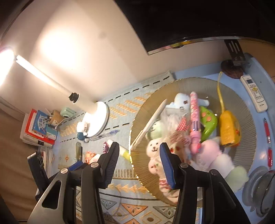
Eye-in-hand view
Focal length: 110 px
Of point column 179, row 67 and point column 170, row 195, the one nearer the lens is point column 170, row 195.
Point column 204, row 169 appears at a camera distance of 12.9 cm.
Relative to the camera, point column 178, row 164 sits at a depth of 8.0 cm.
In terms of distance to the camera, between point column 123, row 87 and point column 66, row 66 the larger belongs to point column 123, row 87.
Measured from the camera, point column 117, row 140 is 33.1 cm away.
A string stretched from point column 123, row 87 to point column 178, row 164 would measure 37.4 cm.
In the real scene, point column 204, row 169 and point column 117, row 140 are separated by 26.6 cm, point to point.
